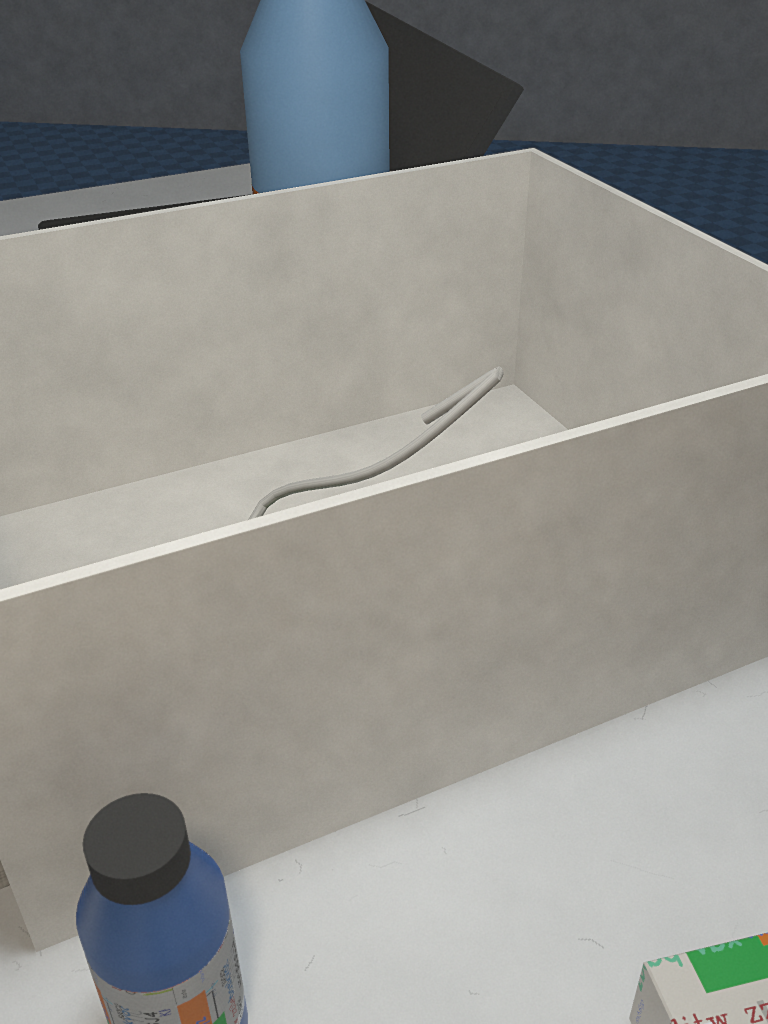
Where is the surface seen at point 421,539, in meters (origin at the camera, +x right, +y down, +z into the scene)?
(0.013, 0.010, 0.362)

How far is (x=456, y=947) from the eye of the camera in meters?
0.39

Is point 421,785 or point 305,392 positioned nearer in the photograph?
point 421,785

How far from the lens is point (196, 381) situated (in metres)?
0.62

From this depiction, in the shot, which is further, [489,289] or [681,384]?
[489,289]

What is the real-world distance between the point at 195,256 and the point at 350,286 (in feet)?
0.34

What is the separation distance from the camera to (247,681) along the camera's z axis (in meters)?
0.36

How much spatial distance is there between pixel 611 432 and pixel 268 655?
0.491 feet

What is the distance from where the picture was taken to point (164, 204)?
1.06m

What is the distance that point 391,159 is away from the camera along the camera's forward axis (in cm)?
84.1

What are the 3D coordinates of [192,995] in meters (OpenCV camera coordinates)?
(-0.060, 0.152, 0.318)

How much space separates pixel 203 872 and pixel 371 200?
423 mm

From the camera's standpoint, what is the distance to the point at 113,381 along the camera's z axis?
60.0cm

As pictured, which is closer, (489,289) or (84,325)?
(84,325)

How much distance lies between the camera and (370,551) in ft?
1.16

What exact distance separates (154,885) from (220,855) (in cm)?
11.9

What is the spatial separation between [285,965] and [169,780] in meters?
0.09

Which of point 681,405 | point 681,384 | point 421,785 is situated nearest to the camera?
point 681,405

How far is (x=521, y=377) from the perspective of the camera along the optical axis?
727 mm

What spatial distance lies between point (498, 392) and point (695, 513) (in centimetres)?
32.1

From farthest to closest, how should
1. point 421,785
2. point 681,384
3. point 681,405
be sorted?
point 681,384
point 421,785
point 681,405

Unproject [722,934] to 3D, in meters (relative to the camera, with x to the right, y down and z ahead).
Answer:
(0.132, 0.164, 0.395)

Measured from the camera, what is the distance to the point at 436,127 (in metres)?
0.80
